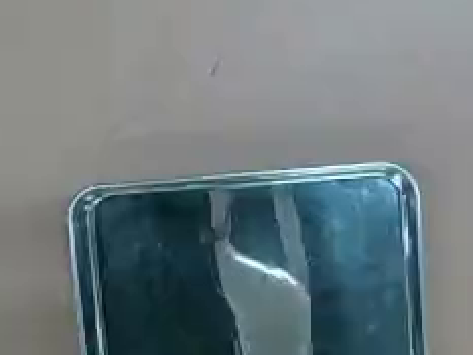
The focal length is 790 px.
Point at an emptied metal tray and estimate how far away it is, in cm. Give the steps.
Pixel: (254, 299)
Edges: (80, 316), (420, 290)
Apparent size = sqrt((420 - 80)^2 + (316 - 290)^2) = 341 px
Real size: about 26.3 cm
Distance from the camera = focal length * real size / apparent size = 790 * 26.3 / 341 = 60.9 cm
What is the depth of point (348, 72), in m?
0.601
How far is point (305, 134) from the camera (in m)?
0.605
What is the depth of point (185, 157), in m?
0.605
